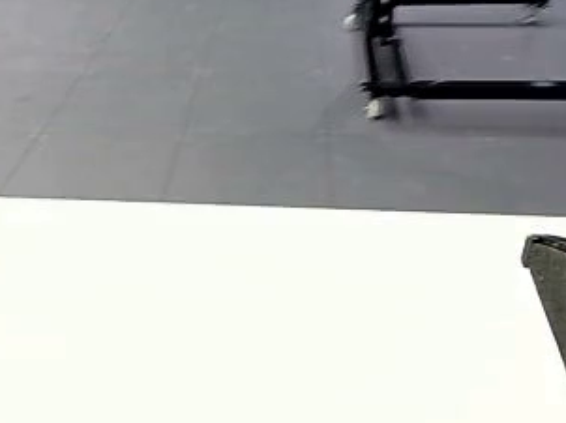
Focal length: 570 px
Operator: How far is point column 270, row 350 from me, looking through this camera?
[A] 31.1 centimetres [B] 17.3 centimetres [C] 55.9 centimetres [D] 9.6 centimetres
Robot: A
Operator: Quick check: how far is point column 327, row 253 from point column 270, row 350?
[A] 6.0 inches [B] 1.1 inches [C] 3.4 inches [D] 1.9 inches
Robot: C
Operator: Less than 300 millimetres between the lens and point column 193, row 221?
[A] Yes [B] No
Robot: B
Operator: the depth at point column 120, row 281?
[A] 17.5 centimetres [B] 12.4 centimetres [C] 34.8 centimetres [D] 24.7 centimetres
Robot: C
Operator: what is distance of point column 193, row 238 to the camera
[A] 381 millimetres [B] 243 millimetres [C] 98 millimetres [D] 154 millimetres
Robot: A
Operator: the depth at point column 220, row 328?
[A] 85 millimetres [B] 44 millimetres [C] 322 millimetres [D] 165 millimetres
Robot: C
